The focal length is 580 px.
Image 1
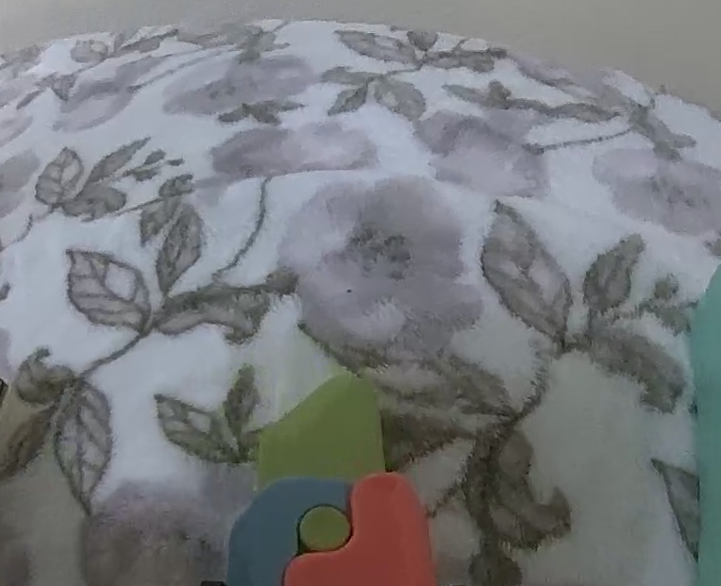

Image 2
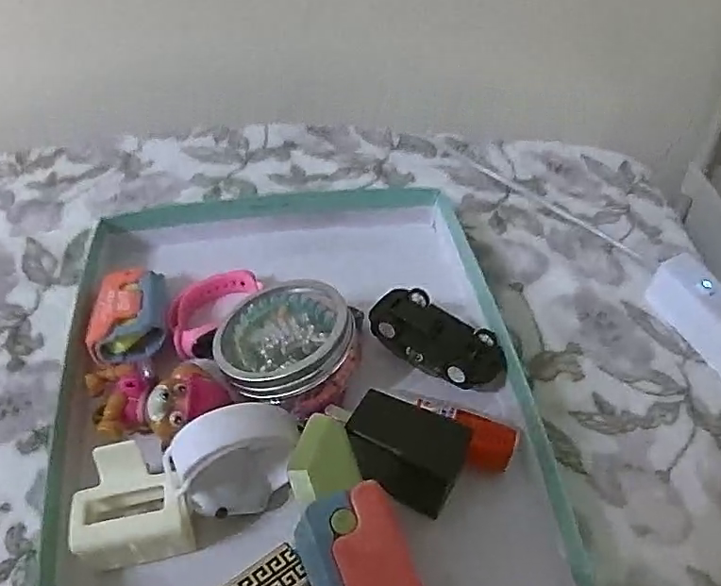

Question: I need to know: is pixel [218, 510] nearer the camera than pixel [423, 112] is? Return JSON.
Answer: {"estimate": true}

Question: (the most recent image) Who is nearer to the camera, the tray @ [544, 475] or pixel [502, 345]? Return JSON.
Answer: {"estimate": "tray @ [544, 475]"}

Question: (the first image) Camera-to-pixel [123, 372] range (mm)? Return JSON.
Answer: {"estimate_mm": 166}

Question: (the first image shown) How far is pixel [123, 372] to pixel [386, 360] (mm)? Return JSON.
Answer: {"estimate_mm": 80}

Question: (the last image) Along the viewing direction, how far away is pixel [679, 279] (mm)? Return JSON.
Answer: {"estimate_mm": 361}

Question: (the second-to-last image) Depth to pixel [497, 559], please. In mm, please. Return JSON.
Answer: {"estimate_mm": 122}

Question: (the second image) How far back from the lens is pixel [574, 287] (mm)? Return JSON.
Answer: {"estimate_mm": 384}

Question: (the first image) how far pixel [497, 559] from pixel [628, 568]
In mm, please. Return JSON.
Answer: {"estimate_mm": 34}

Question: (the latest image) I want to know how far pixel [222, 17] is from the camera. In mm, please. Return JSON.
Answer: {"estimate_mm": 466}

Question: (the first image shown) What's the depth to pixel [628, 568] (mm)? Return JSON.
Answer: {"estimate_mm": 118}

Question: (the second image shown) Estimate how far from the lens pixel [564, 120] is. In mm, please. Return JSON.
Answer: {"estimate_mm": 537}

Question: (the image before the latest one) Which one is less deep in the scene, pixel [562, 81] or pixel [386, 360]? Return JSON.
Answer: {"estimate": "pixel [386, 360]"}

